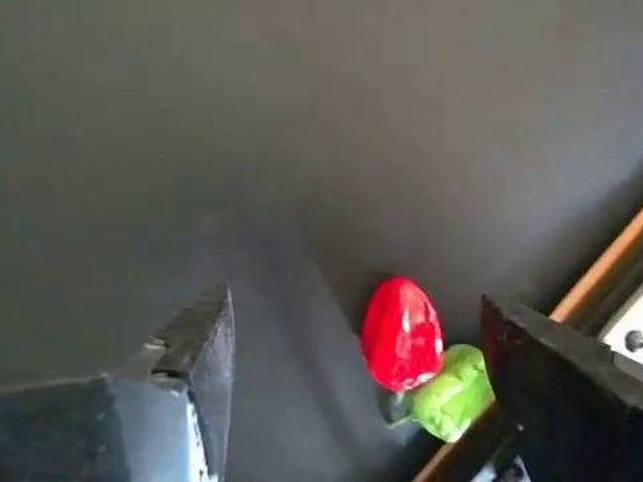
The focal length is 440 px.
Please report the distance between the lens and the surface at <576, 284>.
roughly 17.4 centimetres
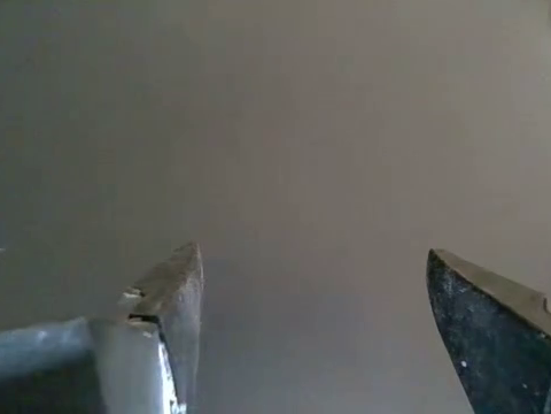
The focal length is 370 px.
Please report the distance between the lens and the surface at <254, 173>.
roughly 17.9 centimetres
